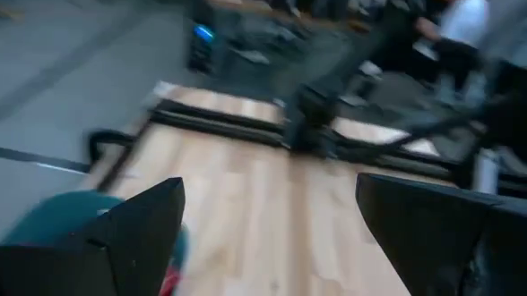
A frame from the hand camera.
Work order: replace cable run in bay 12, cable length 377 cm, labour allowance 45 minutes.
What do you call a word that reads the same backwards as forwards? A palindrome
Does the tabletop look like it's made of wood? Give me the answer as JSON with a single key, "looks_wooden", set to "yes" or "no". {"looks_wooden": "yes"}
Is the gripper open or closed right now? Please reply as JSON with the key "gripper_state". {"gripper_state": "open"}
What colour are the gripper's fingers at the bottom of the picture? The gripper's fingers are black.
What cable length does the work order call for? 377 cm
What forward advance puts the fingertips level with the spot near [52, 215]? 0.200m forward.
